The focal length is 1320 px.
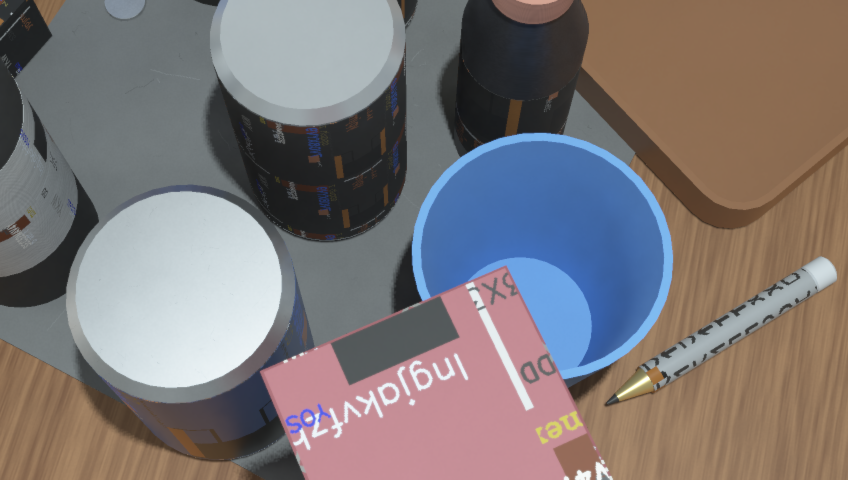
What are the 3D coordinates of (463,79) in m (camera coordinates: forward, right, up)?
(0.495, 0.015, 0.060)

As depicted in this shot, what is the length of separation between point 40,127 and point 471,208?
0.513 ft

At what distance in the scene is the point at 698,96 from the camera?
567 millimetres

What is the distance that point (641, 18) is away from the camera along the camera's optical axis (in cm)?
57.9

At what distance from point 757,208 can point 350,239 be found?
16.6cm

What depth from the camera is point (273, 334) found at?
42.1 cm

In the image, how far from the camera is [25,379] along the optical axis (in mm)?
529

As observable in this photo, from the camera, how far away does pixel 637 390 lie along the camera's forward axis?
0.520 metres

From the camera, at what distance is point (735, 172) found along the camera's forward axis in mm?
556

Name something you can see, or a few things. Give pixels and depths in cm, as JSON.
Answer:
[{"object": "can", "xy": [189, 316], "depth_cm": 42.2}]

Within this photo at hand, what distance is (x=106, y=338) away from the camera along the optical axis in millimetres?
419

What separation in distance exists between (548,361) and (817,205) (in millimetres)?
271

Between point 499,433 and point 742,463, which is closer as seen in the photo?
point 499,433

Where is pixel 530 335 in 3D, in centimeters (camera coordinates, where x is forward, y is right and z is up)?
(32.8, 2.6, -2.4)

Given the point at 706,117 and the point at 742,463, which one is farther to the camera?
the point at 706,117

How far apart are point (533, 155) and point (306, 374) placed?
173 mm

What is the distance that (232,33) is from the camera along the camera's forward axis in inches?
17.40

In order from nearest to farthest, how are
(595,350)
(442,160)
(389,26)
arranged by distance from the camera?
(389,26), (595,350), (442,160)
